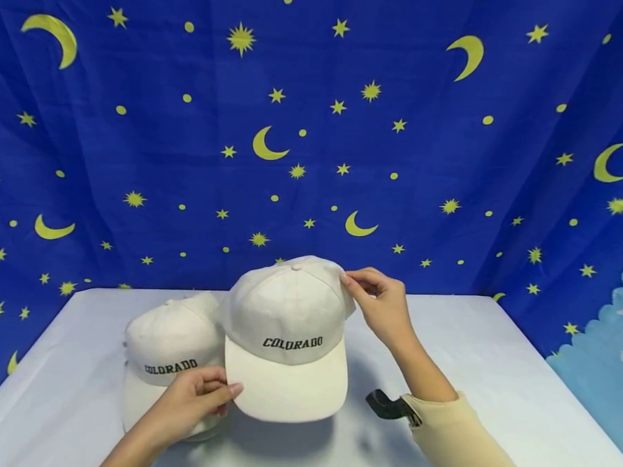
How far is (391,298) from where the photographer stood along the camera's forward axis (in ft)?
1.52

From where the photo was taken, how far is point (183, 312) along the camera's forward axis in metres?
0.49

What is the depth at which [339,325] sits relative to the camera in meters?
0.48

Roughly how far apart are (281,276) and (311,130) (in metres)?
0.32

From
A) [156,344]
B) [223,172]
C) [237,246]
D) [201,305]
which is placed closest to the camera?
[156,344]

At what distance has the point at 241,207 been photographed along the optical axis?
67.5 cm

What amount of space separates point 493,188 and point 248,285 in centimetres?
52.8

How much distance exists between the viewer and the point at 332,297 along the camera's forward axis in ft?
1.46

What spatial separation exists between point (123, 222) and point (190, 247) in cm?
14.7

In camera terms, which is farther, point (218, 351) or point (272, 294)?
point (218, 351)

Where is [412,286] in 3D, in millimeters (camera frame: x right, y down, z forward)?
(242, 142, 824)

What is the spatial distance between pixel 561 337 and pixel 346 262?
436 millimetres

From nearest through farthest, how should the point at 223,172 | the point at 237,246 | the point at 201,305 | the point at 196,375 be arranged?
1. the point at 196,375
2. the point at 201,305
3. the point at 223,172
4. the point at 237,246

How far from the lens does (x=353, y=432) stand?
20.50 inches

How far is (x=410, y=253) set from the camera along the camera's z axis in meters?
0.76

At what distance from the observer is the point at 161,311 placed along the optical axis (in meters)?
0.50

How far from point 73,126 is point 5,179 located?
0.515 ft

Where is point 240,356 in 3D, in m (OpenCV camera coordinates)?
(-0.098, 0.189, 0.446)

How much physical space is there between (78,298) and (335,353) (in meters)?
0.61

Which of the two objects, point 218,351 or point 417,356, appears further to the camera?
point 218,351

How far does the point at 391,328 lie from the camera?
1.463 feet

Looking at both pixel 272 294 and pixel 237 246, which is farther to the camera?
pixel 237 246

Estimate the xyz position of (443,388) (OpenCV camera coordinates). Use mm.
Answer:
(157, 208, 412)
